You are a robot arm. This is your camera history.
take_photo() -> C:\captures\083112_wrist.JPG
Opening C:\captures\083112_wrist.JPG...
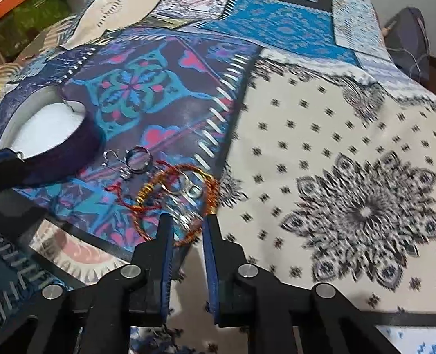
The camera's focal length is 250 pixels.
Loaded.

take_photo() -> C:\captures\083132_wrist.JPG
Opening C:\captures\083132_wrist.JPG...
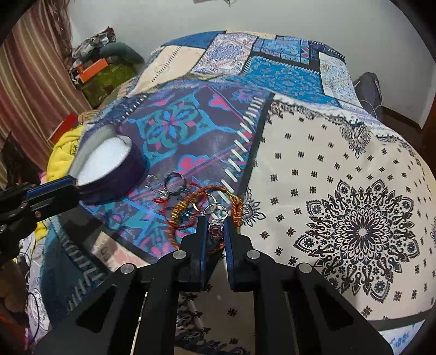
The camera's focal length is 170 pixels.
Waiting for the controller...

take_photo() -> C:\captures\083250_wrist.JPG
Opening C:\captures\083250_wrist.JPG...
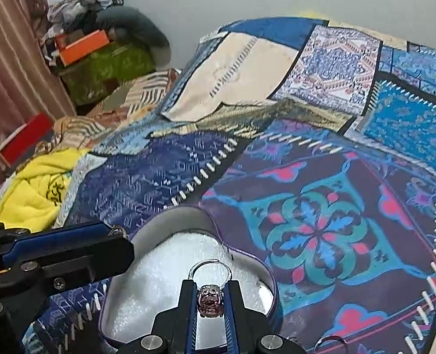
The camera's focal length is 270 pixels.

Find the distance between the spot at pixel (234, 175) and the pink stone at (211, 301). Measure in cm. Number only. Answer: 13.1
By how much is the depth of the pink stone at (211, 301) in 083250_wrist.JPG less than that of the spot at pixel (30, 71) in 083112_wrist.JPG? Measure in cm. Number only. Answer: 22.4
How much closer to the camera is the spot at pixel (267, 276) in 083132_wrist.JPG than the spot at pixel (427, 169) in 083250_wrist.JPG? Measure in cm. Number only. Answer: 16.2
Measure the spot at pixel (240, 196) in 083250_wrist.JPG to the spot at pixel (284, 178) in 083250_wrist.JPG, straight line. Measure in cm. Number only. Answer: 3.9
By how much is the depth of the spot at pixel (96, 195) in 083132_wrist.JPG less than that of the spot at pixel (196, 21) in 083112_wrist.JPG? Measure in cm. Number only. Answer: 20.7
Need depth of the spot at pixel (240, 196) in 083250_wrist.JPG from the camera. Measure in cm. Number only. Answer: 20.9
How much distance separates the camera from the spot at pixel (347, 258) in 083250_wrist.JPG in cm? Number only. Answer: 15.4
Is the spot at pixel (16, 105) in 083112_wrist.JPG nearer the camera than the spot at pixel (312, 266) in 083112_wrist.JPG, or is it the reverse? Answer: spot at pixel (312, 266) in 083112_wrist.JPG
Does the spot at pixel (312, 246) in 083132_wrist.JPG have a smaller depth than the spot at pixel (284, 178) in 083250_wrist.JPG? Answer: Yep
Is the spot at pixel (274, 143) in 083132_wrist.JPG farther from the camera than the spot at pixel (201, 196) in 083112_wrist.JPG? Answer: Nope
